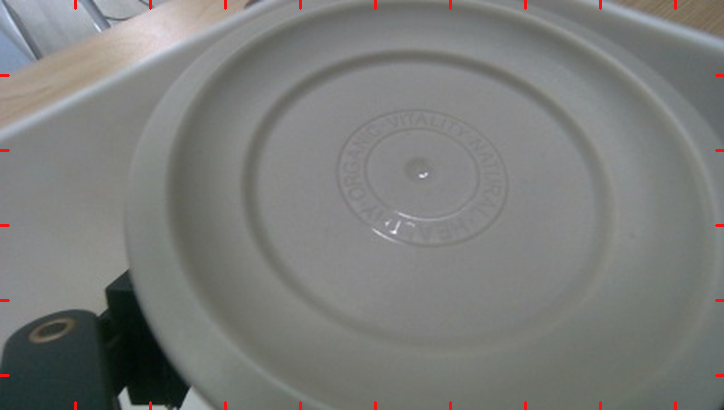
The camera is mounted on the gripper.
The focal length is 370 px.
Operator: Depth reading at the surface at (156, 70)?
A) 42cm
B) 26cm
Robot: B
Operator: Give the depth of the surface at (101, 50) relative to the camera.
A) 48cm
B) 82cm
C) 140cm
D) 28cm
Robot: D
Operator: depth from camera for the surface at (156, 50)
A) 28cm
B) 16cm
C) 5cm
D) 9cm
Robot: A
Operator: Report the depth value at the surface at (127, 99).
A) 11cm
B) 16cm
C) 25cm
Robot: C
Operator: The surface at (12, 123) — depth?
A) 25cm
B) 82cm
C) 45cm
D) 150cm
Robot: A
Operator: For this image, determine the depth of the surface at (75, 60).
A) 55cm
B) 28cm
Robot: B
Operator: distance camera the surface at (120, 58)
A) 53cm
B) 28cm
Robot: B
